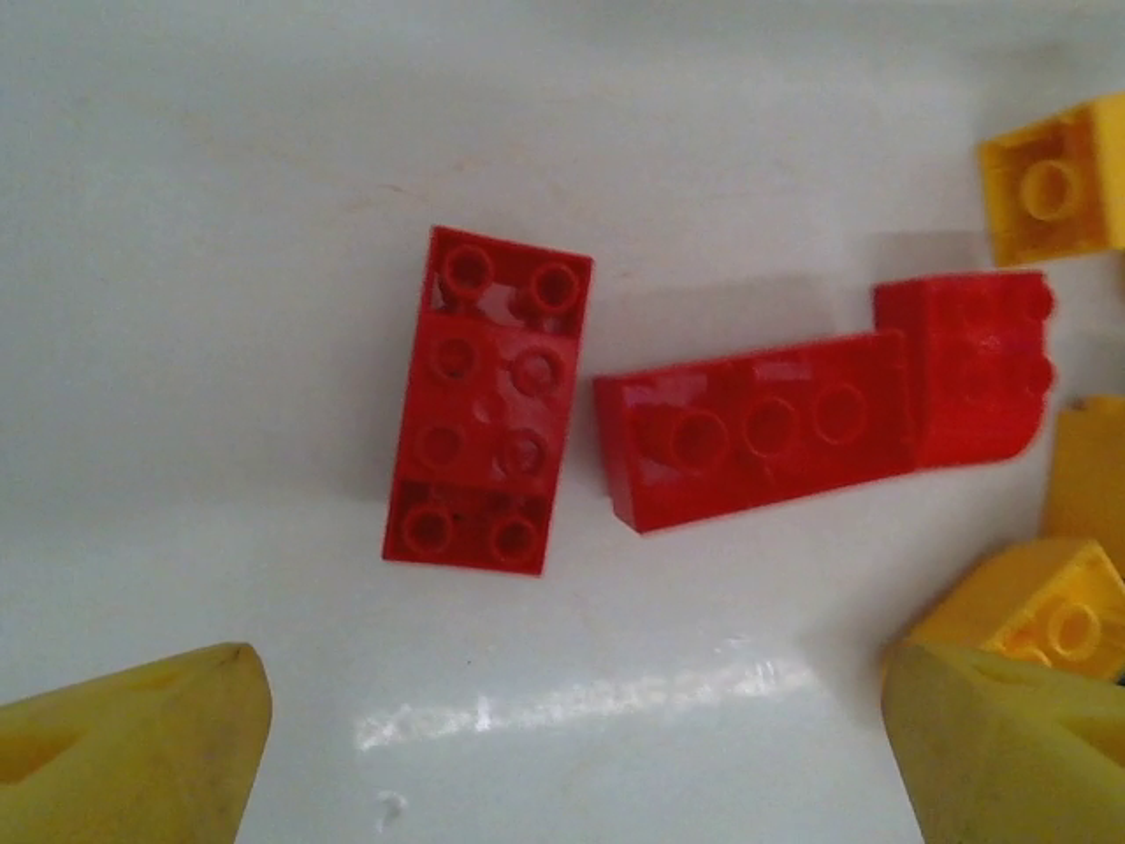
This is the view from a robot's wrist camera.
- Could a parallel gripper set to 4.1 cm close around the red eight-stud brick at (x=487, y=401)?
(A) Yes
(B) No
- A
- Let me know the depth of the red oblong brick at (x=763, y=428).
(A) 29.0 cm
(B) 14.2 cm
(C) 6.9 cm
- B
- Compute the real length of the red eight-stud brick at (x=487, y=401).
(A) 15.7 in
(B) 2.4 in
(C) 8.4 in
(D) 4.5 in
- B
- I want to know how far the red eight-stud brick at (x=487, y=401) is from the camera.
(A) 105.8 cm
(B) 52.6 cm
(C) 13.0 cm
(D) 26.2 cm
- C
